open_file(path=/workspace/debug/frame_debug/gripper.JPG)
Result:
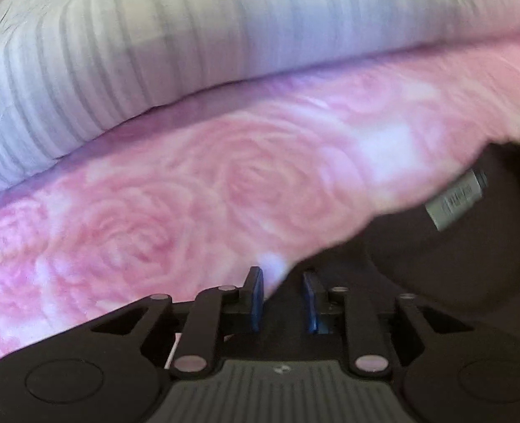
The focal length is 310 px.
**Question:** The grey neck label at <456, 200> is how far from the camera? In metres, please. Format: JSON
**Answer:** {"answer_m": 0.173}

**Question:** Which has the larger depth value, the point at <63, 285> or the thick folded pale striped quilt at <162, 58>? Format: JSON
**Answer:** {"answer": "thick folded pale striped quilt at <162, 58>"}

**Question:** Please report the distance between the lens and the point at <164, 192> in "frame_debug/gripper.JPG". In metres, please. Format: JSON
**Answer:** {"answer_m": 0.182}

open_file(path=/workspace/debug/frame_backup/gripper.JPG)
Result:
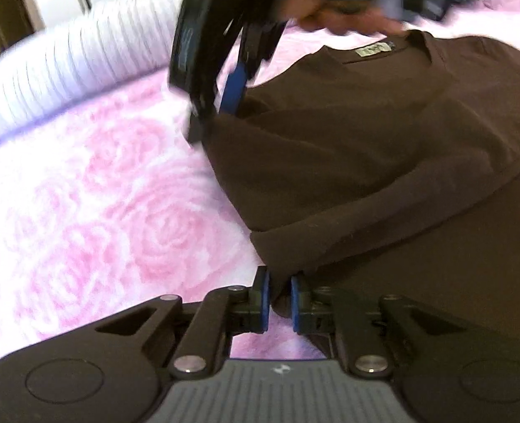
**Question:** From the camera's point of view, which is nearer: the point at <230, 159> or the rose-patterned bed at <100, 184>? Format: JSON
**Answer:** {"answer": "point at <230, 159>"}

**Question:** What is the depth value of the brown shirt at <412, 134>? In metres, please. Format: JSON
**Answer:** {"answer_m": 0.226}

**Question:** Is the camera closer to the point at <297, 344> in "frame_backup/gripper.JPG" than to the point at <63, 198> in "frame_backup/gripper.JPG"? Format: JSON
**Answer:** {"answer": true}

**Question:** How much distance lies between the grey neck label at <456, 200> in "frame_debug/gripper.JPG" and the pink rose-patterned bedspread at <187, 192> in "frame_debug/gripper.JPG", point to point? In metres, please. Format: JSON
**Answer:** {"answer_m": 0.170}

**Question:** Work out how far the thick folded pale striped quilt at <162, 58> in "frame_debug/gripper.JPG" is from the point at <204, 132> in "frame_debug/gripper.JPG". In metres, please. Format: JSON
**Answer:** {"answer_m": 0.059}

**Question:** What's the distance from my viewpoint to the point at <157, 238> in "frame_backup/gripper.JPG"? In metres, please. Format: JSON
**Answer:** {"answer_m": 0.218}

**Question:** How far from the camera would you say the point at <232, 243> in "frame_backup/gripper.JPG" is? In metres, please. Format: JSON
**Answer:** {"answer_m": 0.203}

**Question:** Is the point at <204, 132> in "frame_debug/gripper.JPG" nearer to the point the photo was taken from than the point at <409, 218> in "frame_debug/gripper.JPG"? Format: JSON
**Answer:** {"answer": false}

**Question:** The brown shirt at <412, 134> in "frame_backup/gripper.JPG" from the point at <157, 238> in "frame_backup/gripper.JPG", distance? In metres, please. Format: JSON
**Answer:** {"answer_m": 0.214}

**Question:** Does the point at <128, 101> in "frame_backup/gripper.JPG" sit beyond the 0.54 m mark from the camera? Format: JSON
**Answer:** {"answer": false}

